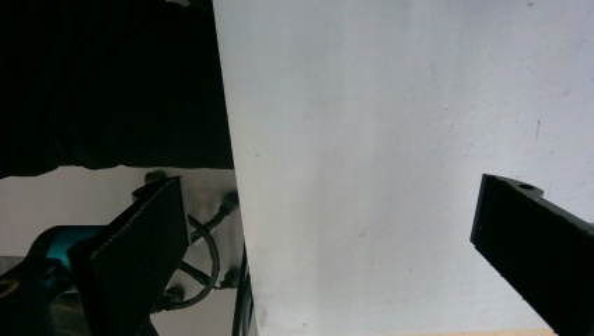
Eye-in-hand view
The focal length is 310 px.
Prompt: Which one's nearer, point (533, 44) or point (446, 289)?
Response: point (533, 44)

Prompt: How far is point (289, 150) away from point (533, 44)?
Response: 0.192 meters

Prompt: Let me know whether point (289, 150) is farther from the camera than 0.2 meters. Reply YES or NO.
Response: YES

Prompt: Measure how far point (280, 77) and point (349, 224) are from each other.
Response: 0.129 meters

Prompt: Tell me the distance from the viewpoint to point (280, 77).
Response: 0.228 meters

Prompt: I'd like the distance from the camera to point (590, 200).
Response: 0.240 meters

